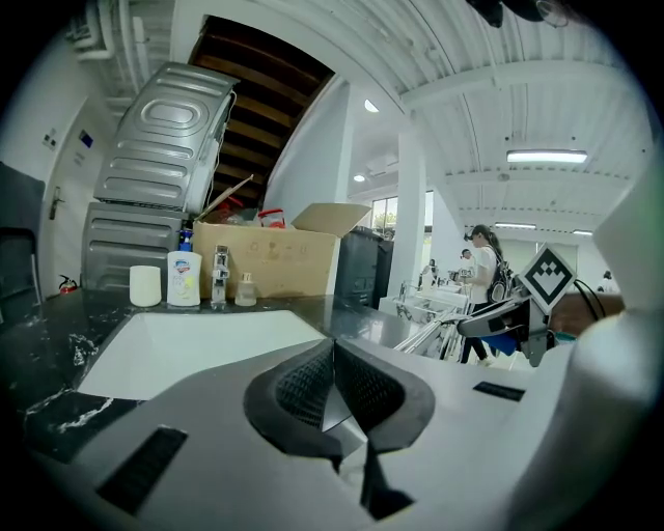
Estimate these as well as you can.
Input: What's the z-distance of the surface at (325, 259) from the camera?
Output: Approximately 70 cm
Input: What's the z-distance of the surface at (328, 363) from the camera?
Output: Approximately 9 cm
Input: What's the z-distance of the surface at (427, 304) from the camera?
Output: Approximately 119 cm
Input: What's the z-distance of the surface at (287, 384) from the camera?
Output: Approximately 6 cm
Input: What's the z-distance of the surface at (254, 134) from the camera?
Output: Approximately 138 cm
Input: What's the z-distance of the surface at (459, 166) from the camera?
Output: Approximately 217 cm
